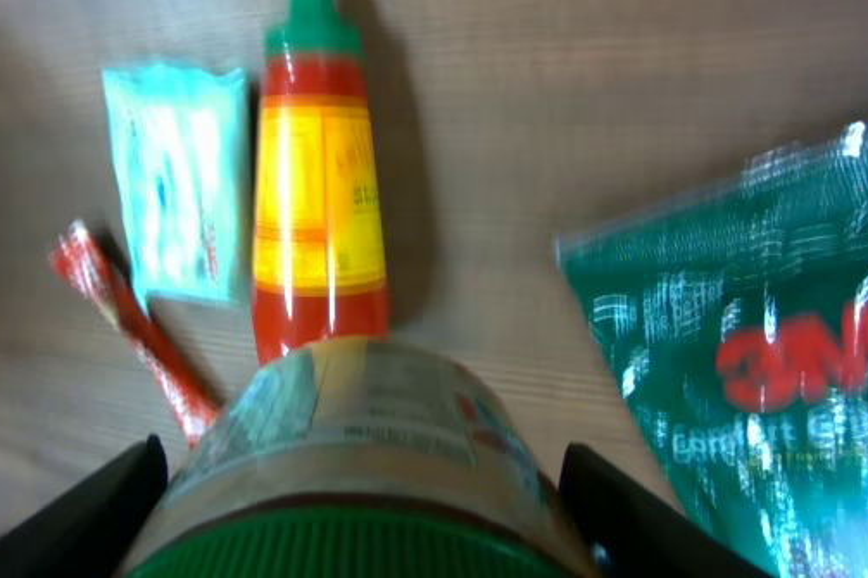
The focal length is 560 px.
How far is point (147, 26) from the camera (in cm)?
28.3
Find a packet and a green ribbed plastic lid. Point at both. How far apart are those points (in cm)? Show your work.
Packet: pixel (178, 109), depth ≈ 25.8 cm
Green ribbed plastic lid: pixel (323, 540), depth ≈ 5.7 cm
Offset across the image ≈ 12.9 cm
Depth offset = 25.8 - 5.7 = 20.1 cm
Straight-line distance = √(offset across the image² + depth offset²) = √(12.9² + 20.1²) = 23.9 cm
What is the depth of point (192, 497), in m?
0.068
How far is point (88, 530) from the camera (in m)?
0.068
